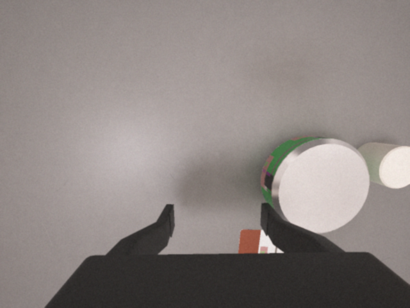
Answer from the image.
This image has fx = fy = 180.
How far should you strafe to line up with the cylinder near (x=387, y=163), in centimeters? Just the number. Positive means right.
14.3
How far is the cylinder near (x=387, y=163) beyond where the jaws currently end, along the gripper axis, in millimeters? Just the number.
8
